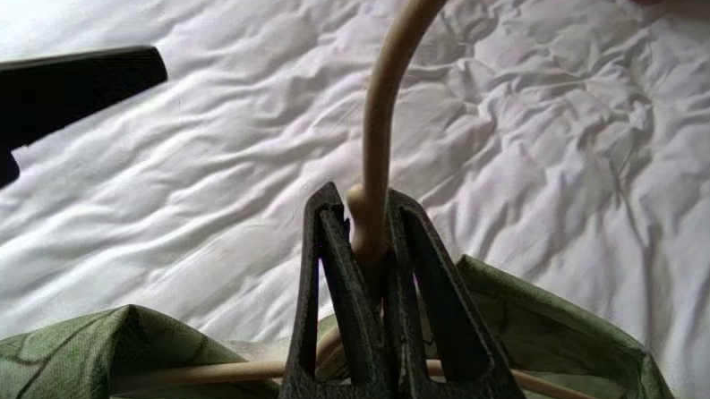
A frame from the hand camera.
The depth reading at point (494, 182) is 25 inches.
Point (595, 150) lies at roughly 25 inches from the camera.
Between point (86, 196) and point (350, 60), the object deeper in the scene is point (350, 60).
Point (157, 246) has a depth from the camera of 23 inches.
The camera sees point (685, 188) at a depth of 25 inches.
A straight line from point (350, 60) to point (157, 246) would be 12 inches long.
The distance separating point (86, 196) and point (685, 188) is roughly 25 inches.
